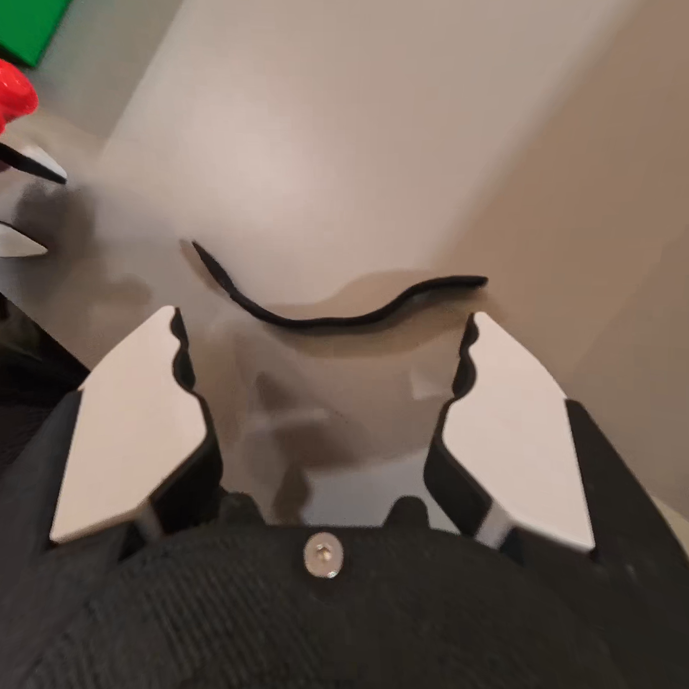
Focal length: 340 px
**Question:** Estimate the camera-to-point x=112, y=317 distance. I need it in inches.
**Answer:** 7.3

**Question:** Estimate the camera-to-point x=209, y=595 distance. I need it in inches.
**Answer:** 1.9

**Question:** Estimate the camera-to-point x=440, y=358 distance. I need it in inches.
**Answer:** 6.0

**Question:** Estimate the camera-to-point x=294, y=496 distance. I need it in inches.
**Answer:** 6.4

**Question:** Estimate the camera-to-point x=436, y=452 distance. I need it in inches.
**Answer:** 3.0

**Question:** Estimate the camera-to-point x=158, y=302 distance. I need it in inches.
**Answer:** 7.1

